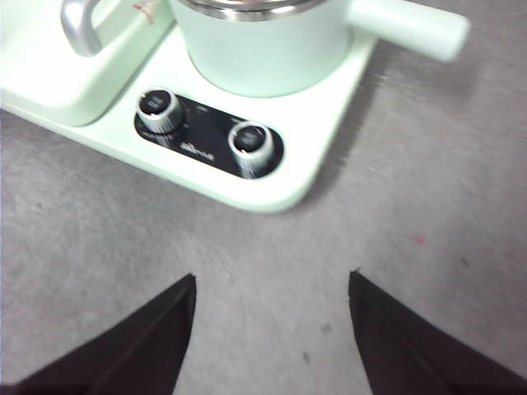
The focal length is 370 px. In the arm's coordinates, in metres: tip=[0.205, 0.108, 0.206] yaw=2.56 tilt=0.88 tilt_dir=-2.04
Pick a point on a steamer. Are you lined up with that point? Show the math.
Steamer: pixel (263, 49)
Going straight down, the gripper lands at: (301, 351)
Error right in the image ≈ -0.014 m
Error up in the image ≈ 0.189 m
Image right, in the arm's axes = (cos(yaw), sin(yaw)) = (cos(2.56), sin(2.56)) = (-0.836, 0.549)
Image up, in the arm's axes = (-sin(yaw), cos(yaw)) = (-0.549, -0.836)
Move = error right * image right + error up * image up = -0.014 * (-0.836, 0.549) + 0.189 * (-0.549, -0.836) = (-0.092, -0.166) m
New position = tip + move = (0.205, 0.108) + (-0.092, -0.166) = (0.113, -0.058) m
Length of the move = sqrt((-0.092)^2 + (-0.166)^2) = 0.190 m
Lined up (within 0.02 m)? 0.190 >= 0.02, so no
